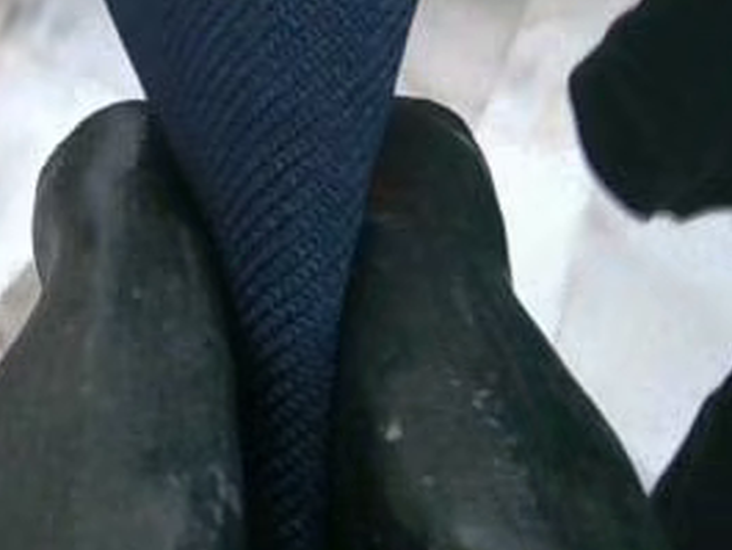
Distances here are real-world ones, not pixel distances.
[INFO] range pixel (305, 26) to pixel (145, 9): 11 millimeters.
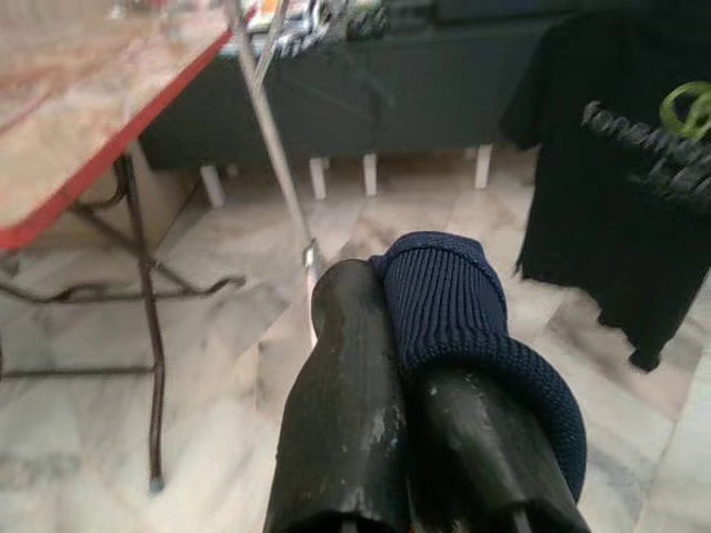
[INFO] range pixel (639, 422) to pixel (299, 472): 1050 millimeters.
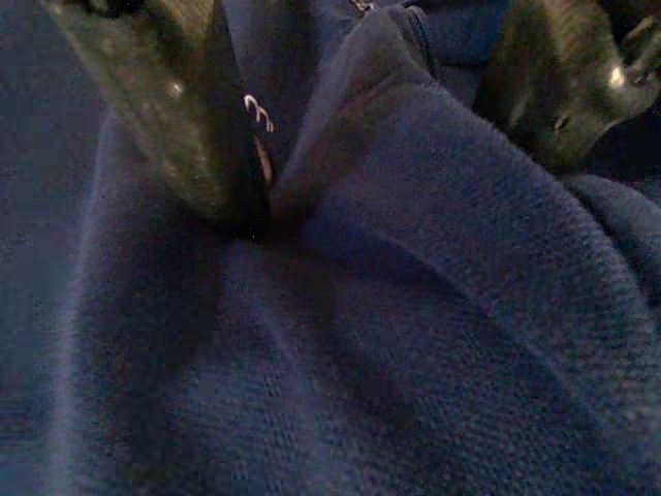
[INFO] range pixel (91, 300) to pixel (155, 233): 15 millimeters.
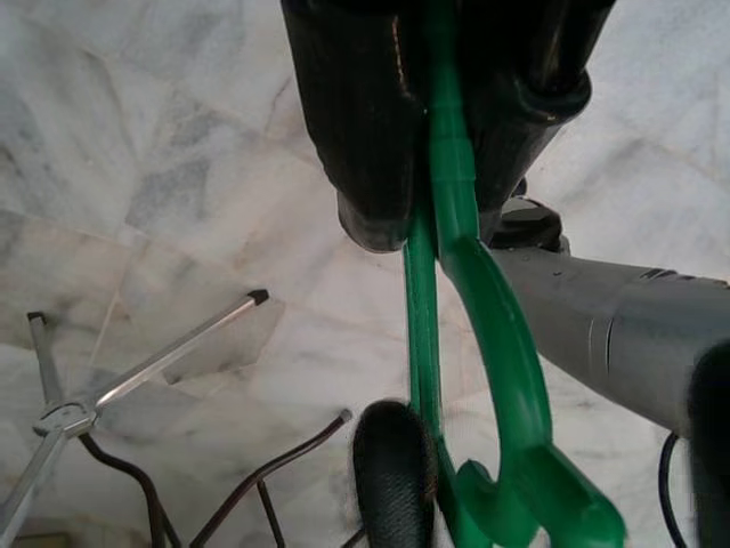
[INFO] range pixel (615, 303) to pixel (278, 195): 635 millimeters.
